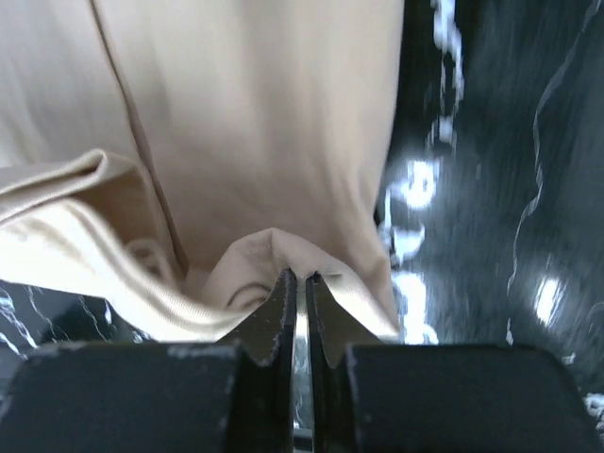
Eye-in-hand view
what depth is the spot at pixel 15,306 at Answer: 30.8 cm
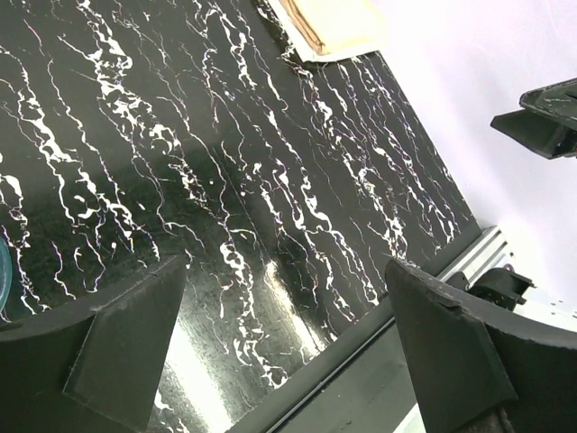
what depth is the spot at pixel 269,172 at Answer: 55.7 cm
